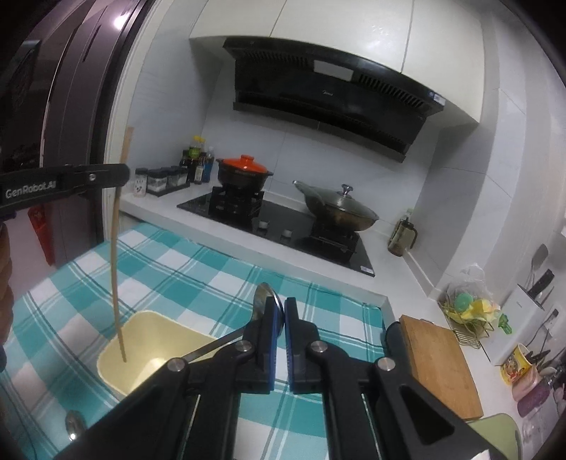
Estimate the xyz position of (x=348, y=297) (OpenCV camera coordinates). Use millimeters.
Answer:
(208, 159, 621)

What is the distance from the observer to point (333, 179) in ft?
3.475

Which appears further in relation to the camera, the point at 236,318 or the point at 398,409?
the point at 236,318

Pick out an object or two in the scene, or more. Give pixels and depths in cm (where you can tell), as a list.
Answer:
- cream utensil bin [148,339]: 25.2 cm
- metal spoon [263,294]

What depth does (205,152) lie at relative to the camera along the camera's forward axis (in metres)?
1.015

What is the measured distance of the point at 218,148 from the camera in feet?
3.621

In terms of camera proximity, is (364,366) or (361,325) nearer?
(364,366)

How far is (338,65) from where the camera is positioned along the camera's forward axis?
564 millimetres

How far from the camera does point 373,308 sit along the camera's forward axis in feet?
1.995

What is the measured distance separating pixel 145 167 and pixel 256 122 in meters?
0.609

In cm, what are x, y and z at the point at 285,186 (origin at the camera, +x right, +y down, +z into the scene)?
(3.4, -31.1, 112.7)

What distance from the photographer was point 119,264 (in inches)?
18.17

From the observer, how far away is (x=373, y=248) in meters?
0.944

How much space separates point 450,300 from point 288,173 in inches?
37.41

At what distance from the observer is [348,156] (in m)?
0.997

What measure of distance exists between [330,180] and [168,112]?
857 millimetres

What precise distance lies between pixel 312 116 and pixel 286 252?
2.168 ft
